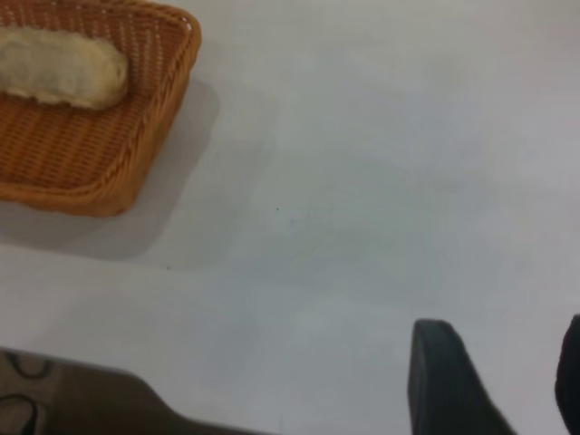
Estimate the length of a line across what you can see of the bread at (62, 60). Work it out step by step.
Physical span ≈ 6.3 cm
Edges: (57, 103), (66, 31)
Apparent span = √((66 − 57)² + (103 − 31)²) = 73 px
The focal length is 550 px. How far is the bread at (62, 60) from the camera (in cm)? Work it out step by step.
Depth = focal length × physical span ÷ apparent span = 550 × 6.3 ÷ 73 = 47.5 cm
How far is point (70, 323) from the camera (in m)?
0.428
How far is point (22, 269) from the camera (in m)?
0.448
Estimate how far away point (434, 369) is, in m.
0.101
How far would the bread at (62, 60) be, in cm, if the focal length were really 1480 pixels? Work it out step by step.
Depth = focal length × physical span ÷ apparent span = 1480 × 6.3 ÷ 73 = 127.7 cm
